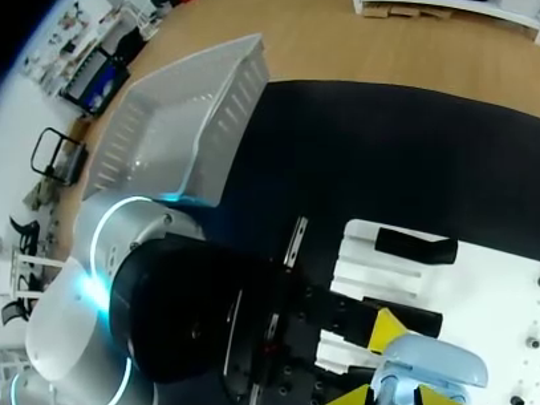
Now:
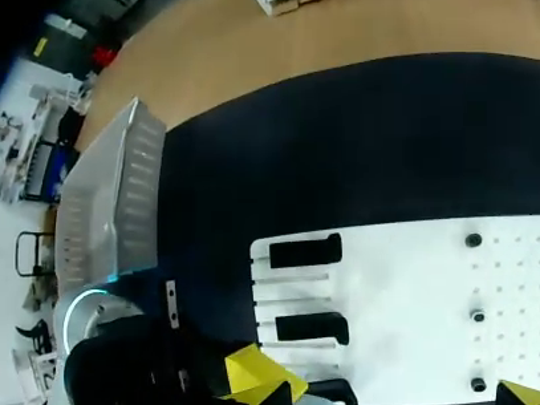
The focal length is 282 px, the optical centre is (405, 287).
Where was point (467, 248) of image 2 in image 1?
[538, 286]
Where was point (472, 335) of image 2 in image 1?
[523, 358]
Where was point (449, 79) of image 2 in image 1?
out of view
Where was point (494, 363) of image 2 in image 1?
[532, 386]
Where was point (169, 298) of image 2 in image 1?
[295, 236]
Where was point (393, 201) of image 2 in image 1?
[490, 230]
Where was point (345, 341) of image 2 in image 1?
[434, 336]
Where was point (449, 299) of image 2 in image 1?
[514, 323]
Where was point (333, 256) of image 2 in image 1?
[441, 259]
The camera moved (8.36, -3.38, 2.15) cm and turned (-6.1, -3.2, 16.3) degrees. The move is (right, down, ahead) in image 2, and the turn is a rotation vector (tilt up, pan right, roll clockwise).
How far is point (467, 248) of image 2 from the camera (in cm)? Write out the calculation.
Same point in image 1: (538, 286)
Lens distortion: too large to triangulate
Depth by eye ≈ 22.1 cm
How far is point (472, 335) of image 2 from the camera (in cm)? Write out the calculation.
Same point in image 1: (523, 358)
Lens distortion: too large to triangulate
Depth by eye ≈ 22.5 cm
